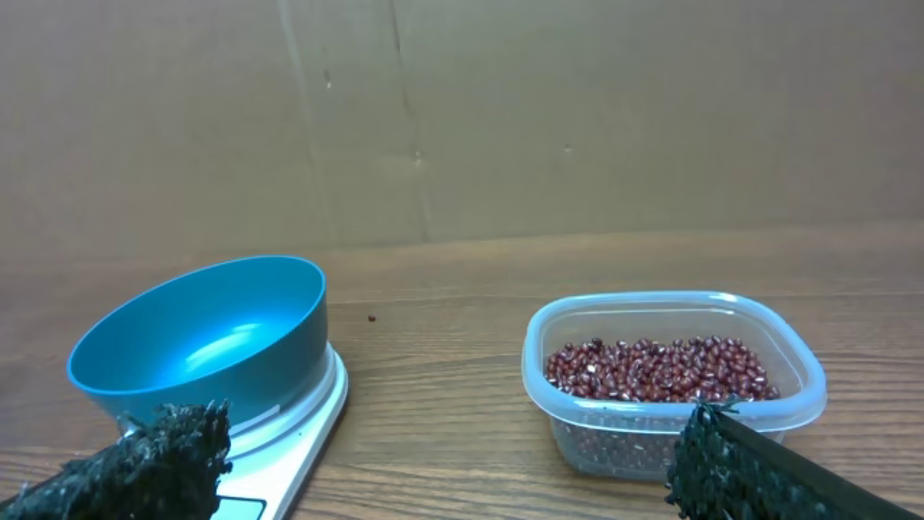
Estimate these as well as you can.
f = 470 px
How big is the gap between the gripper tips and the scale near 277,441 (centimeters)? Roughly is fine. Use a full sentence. Distance from the claw tips to the scale near 277,441 is estimated at 26 centimeters.
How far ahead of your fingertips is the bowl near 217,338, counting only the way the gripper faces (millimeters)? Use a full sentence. The fingertips would come level with the bowl near 217,338 after a forward move of 258 millimeters.
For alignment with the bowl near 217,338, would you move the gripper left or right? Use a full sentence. The side of the gripper that the bowl near 217,338 is on is the left.
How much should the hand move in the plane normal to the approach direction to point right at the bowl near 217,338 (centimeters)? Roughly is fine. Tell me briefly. It's 21 centimeters left and 16 centimeters down.
